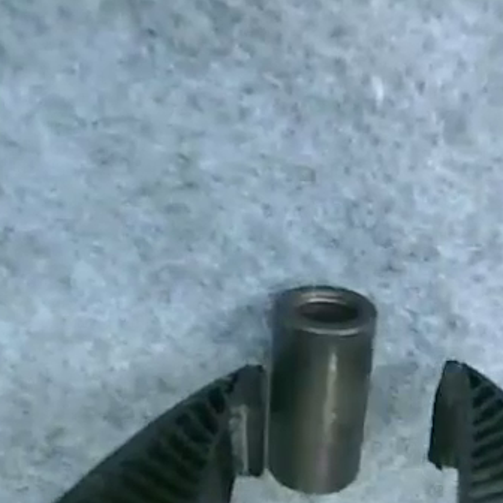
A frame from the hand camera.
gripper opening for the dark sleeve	0.016 m
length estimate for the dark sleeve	0.034 m
